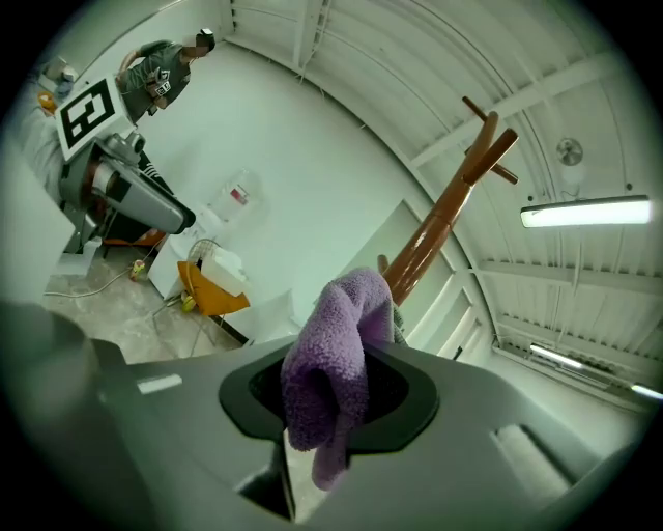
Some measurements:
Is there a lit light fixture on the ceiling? Yes, there is.
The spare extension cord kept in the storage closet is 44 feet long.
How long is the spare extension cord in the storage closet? The spare extension cord is 44 feet long.
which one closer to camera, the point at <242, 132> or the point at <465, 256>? The point at <242, 132>
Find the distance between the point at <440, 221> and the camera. 0.14 m
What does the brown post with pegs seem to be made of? It seems to be made of polished wood.
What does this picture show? A wide-angle view of a white-walled room shows a purple cloth at a gripper, a brown wooden rack with pegs, and a person standing near some equipment with a black-and-white square marker.
